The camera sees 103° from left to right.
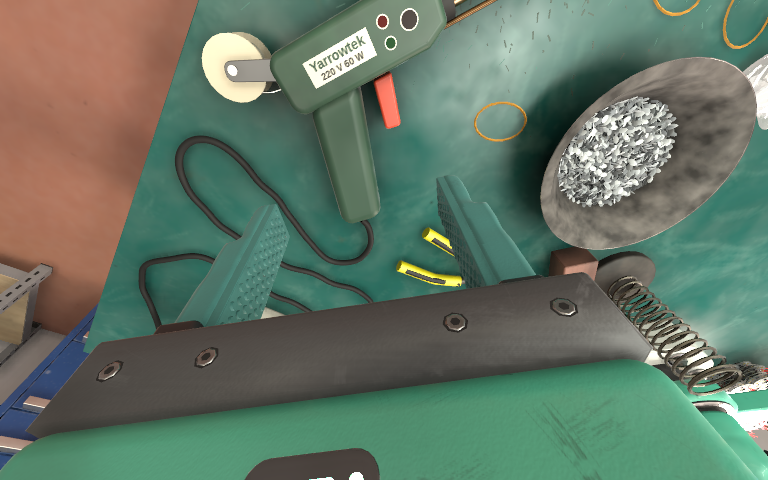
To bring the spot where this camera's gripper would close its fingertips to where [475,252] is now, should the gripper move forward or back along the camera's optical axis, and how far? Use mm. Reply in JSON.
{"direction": "back", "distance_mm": 56}

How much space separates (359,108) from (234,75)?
0.271 feet

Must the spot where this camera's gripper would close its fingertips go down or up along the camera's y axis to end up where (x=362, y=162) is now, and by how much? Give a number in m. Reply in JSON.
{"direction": "up", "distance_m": 0.044}

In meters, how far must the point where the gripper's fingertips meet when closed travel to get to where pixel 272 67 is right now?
0.12

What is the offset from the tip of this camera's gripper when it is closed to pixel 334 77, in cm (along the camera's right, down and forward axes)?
(-2.0, -9.1, 4.9)

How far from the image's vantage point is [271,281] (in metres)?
0.13

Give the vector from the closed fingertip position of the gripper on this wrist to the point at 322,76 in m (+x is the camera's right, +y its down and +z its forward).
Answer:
(-0.028, -0.091, 0.048)

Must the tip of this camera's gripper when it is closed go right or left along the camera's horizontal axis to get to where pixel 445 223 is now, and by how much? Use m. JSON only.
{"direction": "right", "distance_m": 0.039}

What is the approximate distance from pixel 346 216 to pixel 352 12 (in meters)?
0.14

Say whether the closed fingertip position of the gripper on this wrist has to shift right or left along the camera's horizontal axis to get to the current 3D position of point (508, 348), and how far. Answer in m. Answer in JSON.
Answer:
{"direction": "right", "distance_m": 0.034}

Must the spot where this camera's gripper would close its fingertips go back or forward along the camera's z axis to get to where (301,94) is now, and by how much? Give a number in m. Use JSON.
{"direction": "forward", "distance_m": 0.054}

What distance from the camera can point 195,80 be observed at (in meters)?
0.23

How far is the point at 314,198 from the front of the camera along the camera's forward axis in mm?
290

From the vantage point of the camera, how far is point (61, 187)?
104.5 cm

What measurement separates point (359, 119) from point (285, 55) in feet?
0.20

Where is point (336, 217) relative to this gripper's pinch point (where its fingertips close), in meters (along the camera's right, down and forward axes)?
(-0.035, -0.007, 0.152)

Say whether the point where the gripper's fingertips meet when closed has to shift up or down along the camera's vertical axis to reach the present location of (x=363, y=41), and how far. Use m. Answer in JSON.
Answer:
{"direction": "up", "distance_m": 0.107}

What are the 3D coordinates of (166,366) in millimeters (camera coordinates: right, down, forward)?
(-44, 25, 62)

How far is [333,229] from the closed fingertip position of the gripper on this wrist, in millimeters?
164

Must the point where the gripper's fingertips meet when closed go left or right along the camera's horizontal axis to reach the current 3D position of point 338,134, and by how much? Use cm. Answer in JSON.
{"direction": "left", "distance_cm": 2.1}
